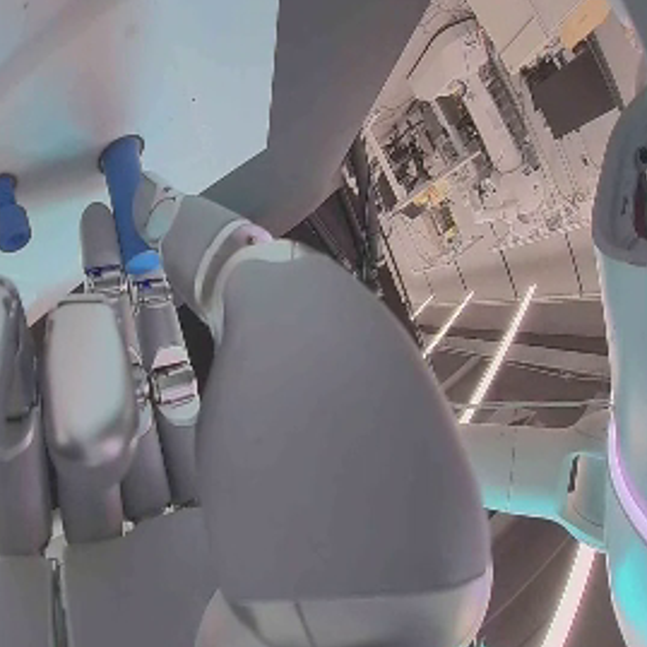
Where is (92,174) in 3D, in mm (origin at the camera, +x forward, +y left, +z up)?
(106, 95, 52)

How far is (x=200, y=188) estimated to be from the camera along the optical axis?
208 millimetres

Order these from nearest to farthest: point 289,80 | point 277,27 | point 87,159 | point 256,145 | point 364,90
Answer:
point 87,159 → point 277,27 → point 289,80 → point 256,145 → point 364,90

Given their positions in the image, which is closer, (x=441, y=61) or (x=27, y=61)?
(x=27, y=61)

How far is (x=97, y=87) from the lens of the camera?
7.6 cm

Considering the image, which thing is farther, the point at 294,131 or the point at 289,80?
the point at 294,131

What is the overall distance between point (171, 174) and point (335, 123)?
0.184 m

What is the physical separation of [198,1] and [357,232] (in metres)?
0.688

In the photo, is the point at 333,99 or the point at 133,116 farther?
the point at 333,99

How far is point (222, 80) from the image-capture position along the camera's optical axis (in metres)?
0.127

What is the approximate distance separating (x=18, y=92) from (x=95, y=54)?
25 mm

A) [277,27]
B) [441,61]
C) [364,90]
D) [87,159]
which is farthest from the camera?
[441,61]

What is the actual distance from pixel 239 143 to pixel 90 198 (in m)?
0.104

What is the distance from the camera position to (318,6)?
127 millimetres

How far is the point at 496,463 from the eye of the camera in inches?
15.15

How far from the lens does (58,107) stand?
68 mm

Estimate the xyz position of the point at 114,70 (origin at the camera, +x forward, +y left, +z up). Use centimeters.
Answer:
(7.7, 6.4, 6.8)

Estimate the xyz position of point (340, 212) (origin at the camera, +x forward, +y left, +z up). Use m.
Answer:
(0.765, -0.045, 0.210)

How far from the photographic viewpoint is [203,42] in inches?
3.85

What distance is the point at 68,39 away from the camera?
55mm

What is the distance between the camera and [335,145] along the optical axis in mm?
349

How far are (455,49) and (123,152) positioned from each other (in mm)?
2541

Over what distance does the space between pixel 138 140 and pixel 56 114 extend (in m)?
0.041
